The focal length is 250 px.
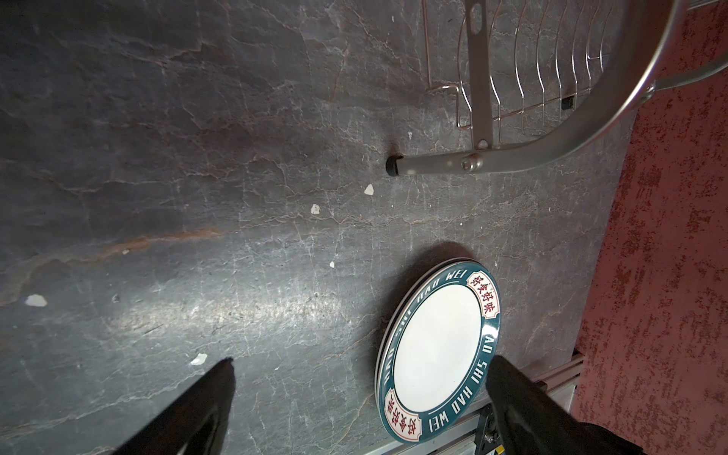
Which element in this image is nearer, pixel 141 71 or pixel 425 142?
pixel 141 71

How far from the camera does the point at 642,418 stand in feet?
1.695

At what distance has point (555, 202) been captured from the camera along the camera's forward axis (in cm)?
39.1

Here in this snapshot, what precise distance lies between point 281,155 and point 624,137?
0.673m

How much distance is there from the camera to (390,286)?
23.9cm

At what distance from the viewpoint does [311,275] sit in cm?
19.3

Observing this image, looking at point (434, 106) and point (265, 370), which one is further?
point (434, 106)

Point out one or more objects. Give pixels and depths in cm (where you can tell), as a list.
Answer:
- dish rack [433,165]
- lettered plate [437,350]: 28.3 cm

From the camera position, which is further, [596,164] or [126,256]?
[596,164]

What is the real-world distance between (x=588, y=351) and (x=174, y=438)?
2.671 ft

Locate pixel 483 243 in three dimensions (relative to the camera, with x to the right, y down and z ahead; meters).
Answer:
(0.147, 0.020, 0.309)

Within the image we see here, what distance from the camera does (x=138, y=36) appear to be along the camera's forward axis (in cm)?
12.3

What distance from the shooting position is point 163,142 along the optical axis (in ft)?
0.443

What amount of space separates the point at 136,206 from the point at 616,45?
21.2cm

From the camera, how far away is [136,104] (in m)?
0.127

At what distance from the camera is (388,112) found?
0.675 ft

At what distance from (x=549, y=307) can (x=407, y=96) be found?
438mm

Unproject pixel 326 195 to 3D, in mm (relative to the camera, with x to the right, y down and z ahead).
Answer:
(-26, -21, 189)
